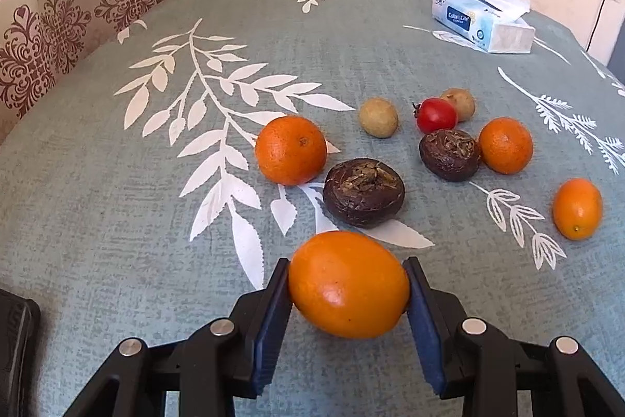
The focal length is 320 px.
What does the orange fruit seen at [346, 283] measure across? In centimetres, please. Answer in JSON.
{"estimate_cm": 4.2}
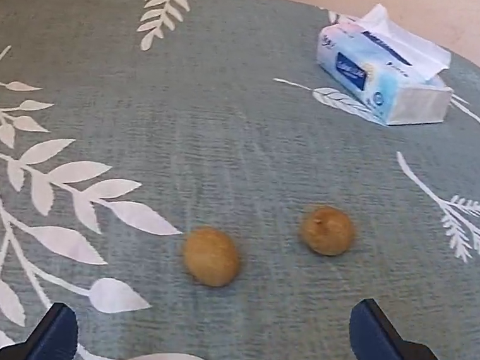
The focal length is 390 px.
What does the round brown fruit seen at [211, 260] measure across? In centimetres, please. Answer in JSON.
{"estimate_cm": 2.6}
